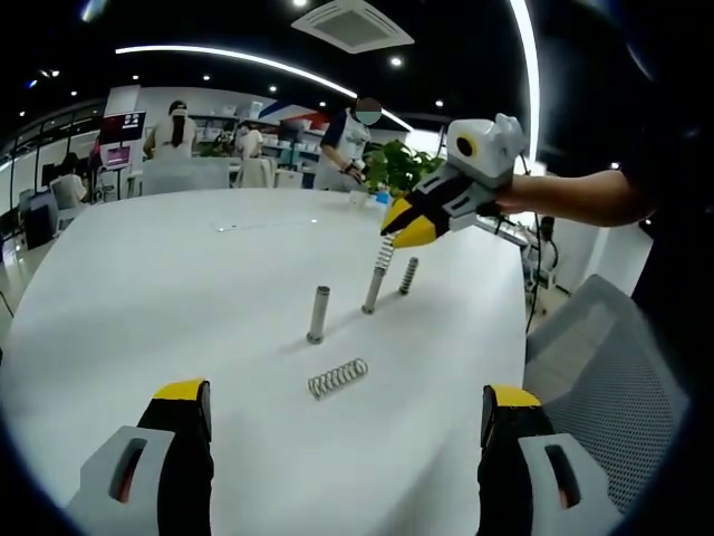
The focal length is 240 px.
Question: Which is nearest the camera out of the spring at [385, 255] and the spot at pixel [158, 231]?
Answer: spring at [385, 255]

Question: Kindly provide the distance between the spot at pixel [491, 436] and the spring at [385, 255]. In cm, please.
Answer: 21.1

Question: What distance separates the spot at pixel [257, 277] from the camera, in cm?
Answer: 30.6

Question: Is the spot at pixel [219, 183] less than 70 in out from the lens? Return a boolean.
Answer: true

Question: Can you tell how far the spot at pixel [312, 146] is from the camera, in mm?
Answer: 4214

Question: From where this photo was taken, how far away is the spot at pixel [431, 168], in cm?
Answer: 78.4

